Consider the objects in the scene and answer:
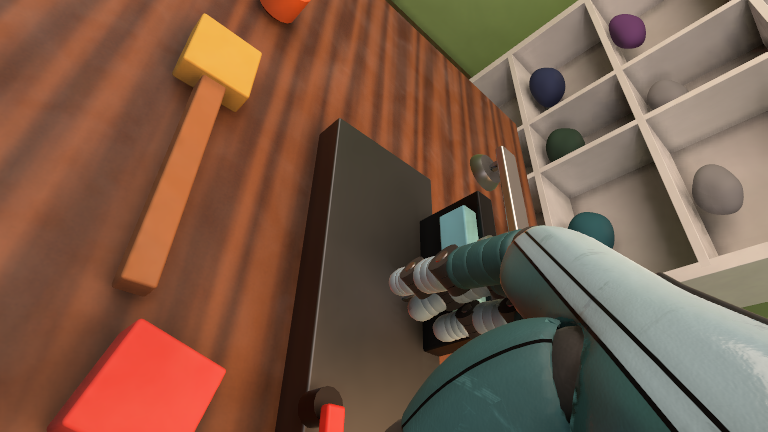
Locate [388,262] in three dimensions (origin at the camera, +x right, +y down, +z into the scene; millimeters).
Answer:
(4, 37, 344)

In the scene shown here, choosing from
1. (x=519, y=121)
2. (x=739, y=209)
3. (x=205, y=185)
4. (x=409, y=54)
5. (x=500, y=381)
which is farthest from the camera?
(x=519, y=121)

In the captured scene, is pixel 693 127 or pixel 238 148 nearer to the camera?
pixel 238 148

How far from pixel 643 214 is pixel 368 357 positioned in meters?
1.56

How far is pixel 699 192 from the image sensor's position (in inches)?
50.60

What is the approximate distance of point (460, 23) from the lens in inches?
103.17

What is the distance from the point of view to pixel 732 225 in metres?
1.33

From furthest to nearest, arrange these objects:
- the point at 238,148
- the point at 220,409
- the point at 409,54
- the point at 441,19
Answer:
the point at 441,19, the point at 409,54, the point at 238,148, the point at 220,409

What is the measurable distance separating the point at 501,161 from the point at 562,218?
1442mm

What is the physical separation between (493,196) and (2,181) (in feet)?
1.70

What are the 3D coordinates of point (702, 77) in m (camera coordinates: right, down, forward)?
(1.159, -0.504, 1.587)

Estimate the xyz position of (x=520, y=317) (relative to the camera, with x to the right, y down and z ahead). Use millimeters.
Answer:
(48, 36, 153)

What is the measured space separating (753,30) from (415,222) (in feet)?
5.59

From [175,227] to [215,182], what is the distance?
2.35 inches

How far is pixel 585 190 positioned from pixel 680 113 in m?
0.43

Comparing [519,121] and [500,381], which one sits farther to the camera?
[519,121]

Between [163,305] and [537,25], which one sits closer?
[163,305]

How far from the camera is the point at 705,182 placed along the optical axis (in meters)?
1.27

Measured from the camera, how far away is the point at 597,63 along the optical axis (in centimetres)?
197.3

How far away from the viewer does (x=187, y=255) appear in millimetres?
262

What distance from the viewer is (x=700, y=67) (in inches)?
61.50

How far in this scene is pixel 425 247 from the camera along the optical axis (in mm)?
377

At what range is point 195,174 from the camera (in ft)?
0.88
